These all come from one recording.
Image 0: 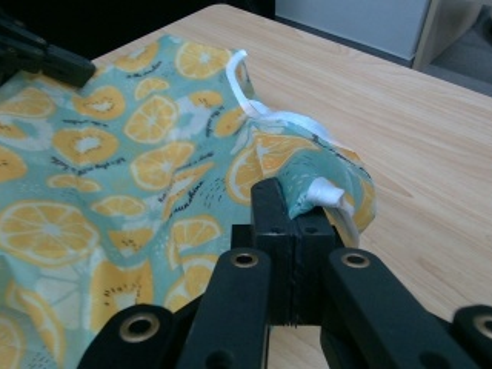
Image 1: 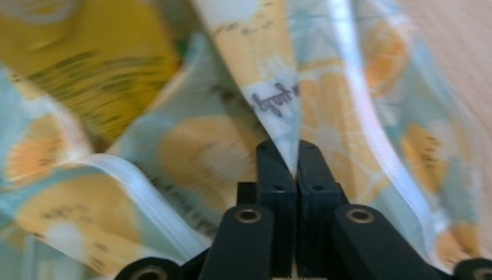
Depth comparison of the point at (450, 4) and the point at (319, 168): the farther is the point at (450, 4).
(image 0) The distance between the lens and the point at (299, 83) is 42.4 centimetres.
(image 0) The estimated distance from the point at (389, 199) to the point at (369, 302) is 26.0 centimetres.
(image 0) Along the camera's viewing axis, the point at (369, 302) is 5.7 centimetres out.
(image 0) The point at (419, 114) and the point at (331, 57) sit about 15.4 centimetres from each other.
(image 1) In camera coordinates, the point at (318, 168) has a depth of 8.7 centimetres.
